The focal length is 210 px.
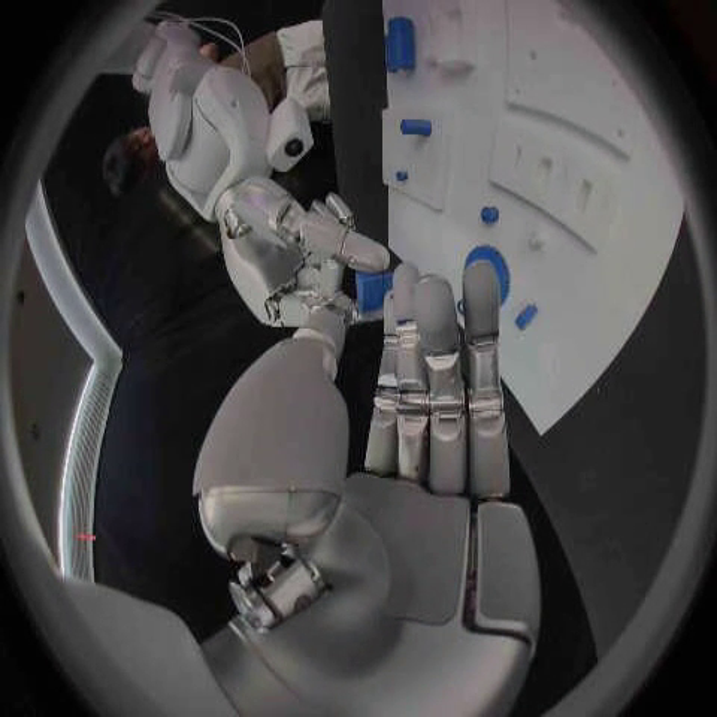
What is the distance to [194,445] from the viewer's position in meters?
0.62

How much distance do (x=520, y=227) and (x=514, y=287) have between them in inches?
1.94

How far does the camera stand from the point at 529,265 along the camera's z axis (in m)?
0.14

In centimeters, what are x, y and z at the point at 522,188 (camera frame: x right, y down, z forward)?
(13.6, -11.6, 11.8)

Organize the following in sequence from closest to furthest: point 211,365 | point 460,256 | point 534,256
point 534,256, point 460,256, point 211,365

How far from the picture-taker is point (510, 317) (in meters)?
0.18

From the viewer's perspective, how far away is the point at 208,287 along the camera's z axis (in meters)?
1.21

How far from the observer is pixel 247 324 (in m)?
0.98

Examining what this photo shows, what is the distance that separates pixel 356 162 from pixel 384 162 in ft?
0.57

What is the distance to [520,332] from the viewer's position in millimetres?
177

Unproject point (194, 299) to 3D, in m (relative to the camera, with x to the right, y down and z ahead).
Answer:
(-1.182, -0.341, 1.149)

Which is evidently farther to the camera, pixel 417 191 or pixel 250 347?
pixel 250 347

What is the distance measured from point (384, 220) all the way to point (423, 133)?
21.6 cm

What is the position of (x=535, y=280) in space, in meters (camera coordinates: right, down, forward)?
(0.161, -0.059, 0.144)

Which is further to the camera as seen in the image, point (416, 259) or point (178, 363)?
point (178, 363)

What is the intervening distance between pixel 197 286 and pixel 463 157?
5.451ft

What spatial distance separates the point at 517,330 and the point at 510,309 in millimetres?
20

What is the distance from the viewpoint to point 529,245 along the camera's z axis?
0.14 m

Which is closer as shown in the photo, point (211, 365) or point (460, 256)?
point (460, 256)

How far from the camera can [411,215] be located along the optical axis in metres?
0.29

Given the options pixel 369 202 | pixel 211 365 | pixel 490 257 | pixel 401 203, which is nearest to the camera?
pixel 490 257

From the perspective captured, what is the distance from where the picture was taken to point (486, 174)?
14.9cm

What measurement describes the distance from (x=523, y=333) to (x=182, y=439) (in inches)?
41.55
